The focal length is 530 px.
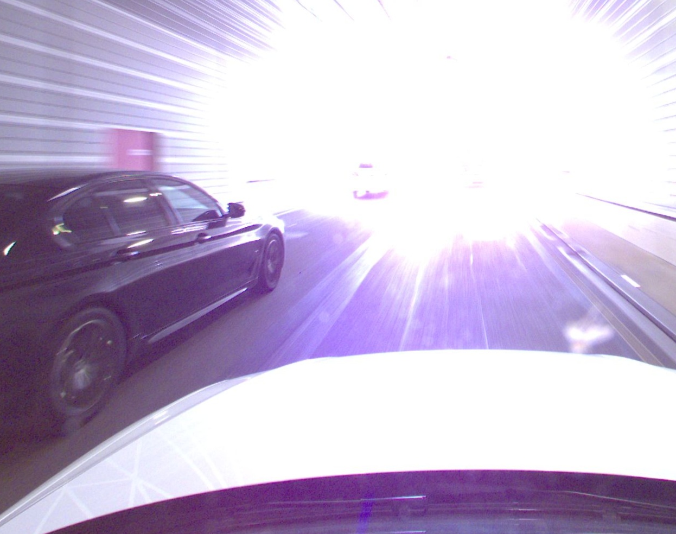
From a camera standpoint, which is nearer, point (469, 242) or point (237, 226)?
point (237, 226)

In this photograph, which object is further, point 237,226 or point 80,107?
point 80,107

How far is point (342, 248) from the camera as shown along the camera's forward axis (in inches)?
350

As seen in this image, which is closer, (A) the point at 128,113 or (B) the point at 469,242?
(B) the point at 469,242

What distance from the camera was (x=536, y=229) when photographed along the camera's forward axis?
397 inches

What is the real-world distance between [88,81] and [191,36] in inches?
135

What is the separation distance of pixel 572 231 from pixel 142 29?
8796 millimetres

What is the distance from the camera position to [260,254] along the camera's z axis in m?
6.07

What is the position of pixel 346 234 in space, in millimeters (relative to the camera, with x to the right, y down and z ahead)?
(225, -626, 10421)

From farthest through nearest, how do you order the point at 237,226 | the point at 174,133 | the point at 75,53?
the point at 174,133
the point at 75,53
the point at 237,226

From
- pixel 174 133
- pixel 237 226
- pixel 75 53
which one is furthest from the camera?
pixel 174 133

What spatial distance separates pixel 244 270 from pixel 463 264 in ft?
9.86

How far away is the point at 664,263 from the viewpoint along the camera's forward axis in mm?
6350

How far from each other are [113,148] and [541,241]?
7.48 metres

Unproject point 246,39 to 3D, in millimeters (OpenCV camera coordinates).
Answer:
(-2439, -5976, 14059)

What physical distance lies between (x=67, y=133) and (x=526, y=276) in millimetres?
6940

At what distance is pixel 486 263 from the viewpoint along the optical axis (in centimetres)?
727

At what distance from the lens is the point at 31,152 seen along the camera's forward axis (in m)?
8.04

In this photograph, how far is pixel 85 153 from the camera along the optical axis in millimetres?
9018

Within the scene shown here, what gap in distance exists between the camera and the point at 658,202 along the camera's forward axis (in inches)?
255

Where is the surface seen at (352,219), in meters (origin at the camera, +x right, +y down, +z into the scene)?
(0.42, -1.10, 12.68)

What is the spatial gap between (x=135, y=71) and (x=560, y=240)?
26.8 ft

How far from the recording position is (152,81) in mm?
10354
